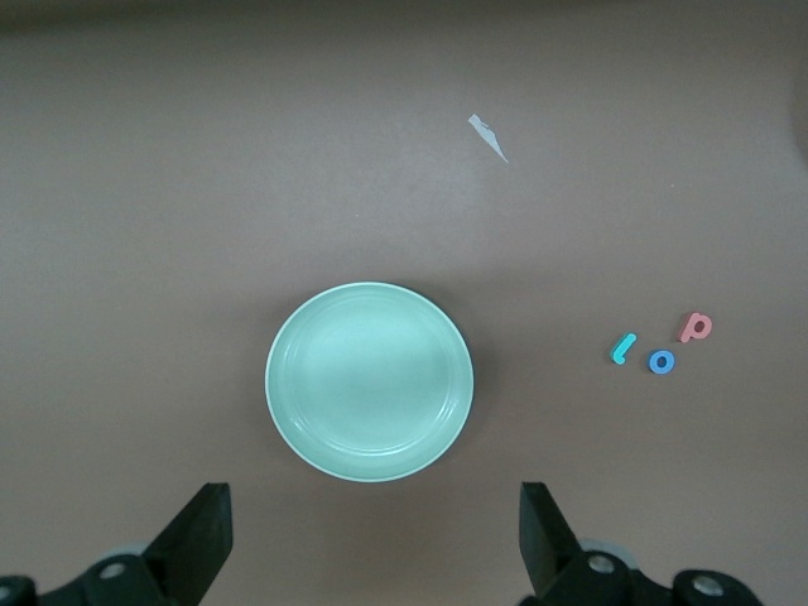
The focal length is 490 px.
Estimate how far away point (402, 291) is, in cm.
45.4
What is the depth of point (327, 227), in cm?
46.7
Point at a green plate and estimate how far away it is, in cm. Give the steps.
Location: (371, 378)
Opposite edges: (265, 382), (472, 382)
Span in the image = 472 - 265 = 207 px
Physical span ~ 19.8 cm
Distance = focal length * physical span / span in the image = 490 * 19.8 / 207 = 46.9 cm
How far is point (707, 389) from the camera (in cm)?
49.9
